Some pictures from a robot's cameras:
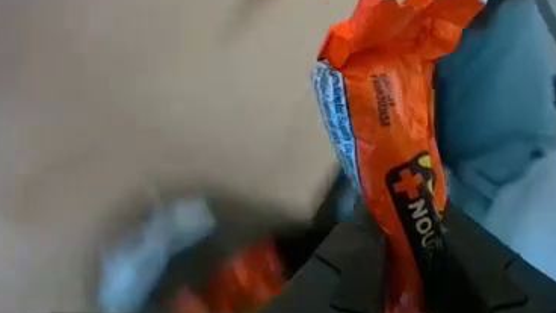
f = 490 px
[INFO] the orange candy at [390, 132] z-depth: 7.8 centimeters
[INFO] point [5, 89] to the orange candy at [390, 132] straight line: 22.1 centimeters
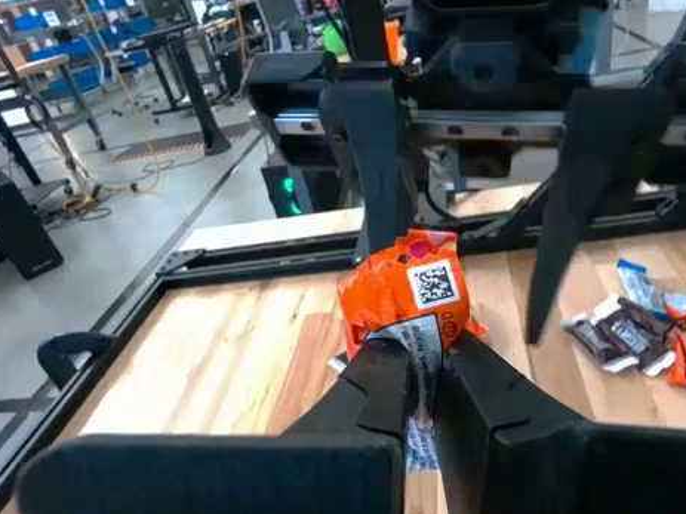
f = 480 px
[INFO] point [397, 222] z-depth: 15.0 centimeters
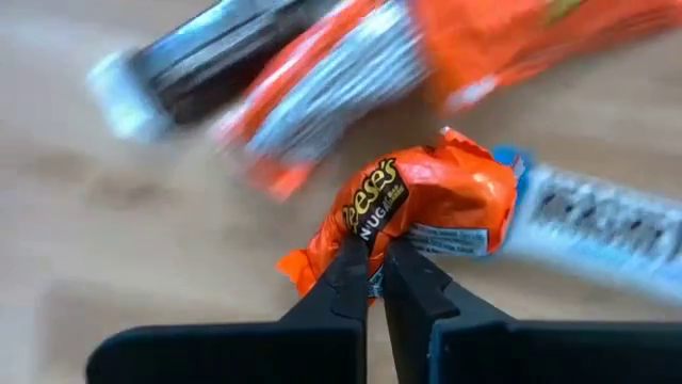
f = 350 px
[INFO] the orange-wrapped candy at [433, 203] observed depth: 9.6 centimeters
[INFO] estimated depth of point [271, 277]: 12.4 centimeters
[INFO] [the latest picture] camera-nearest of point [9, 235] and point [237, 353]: Point [237, 353]
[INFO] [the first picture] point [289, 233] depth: 34.8 centimeters
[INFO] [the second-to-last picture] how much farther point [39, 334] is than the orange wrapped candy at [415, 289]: 250.0 centimeters
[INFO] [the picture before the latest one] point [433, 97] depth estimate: 17.5 centimeters
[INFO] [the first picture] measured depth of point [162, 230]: 30.1 centimeters
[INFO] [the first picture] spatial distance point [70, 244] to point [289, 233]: 13.6 centimeters
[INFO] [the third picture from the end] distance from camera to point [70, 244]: 27.7 centimeters
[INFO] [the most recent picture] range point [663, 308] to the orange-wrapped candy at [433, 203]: 9.1 centimeters
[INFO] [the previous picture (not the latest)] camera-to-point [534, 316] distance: 12.9 centimeters
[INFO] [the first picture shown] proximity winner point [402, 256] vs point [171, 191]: Point [402, 256]
